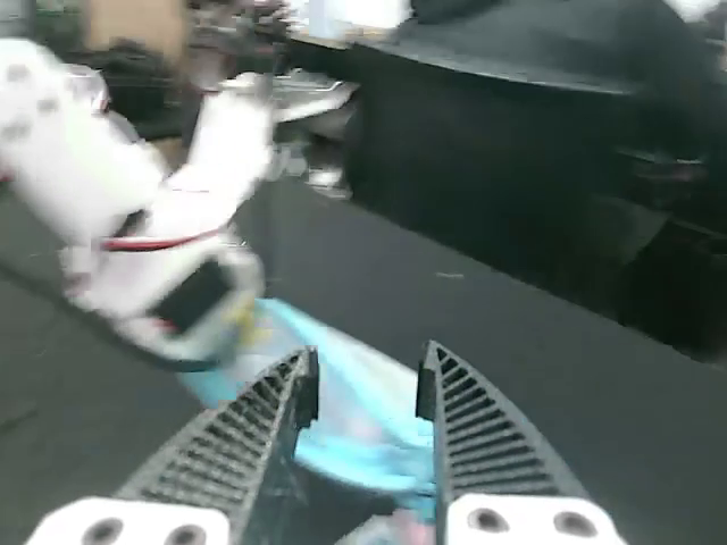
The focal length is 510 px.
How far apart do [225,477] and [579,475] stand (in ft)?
1.020

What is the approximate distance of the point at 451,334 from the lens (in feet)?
1.398

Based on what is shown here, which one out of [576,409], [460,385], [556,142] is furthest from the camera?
[556,142]

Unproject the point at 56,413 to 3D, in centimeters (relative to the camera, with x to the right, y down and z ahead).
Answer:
(-19.6, 9.5, 33.7)

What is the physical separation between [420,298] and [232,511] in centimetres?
39.2

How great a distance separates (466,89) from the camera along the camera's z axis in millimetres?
658

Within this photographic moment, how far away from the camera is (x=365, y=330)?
0.421 m

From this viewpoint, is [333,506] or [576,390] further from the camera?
[576,390]

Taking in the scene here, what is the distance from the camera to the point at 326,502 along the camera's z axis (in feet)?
0.976

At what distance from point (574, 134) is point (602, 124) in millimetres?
32

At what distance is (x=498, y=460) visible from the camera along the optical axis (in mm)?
88

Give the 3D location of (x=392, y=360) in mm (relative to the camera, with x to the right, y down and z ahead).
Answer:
(27, 72, 399)

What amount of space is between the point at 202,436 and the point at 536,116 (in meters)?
0.625

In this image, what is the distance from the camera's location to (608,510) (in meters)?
0.311

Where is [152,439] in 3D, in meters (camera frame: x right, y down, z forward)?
(-0.130, 0.109, 0.328)

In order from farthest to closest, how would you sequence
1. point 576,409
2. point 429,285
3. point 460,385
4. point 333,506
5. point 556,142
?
point 556,142, point 429,285, point 576,409, point 333,506, point 460,385

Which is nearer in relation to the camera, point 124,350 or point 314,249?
point 124,350

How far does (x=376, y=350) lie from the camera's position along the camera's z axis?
1.328 ft

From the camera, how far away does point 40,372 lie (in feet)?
1.190

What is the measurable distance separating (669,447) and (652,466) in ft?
0.080

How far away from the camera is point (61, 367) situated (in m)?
0.368

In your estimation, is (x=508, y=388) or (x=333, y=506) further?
(x=508, y=388)
